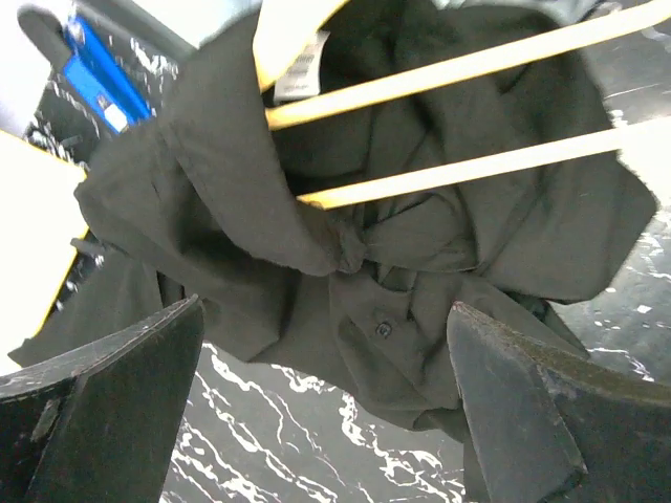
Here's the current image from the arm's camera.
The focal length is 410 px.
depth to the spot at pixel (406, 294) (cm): 31.4
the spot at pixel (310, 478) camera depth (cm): 43.9
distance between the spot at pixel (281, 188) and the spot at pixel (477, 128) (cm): 16.8
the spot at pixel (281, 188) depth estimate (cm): 16.3
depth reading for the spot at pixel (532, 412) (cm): 8.5
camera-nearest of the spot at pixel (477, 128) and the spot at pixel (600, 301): spot at pixel (477, 128)
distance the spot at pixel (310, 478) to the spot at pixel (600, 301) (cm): 33.3
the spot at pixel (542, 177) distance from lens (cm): 27.5
